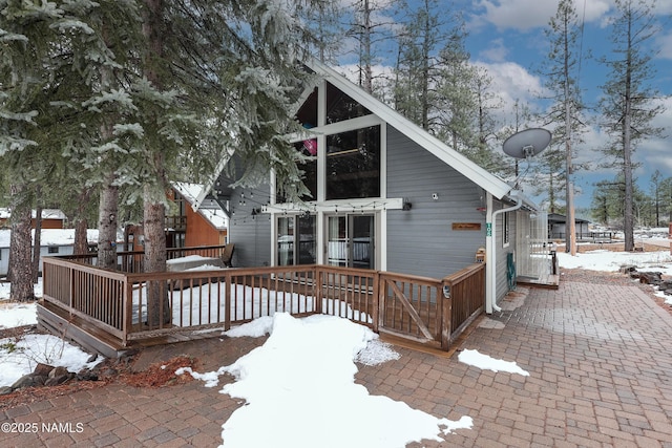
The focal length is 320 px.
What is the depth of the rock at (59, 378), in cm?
346.7
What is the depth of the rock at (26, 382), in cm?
347.8
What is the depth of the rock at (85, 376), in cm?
360.2
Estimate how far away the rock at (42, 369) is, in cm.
378.1
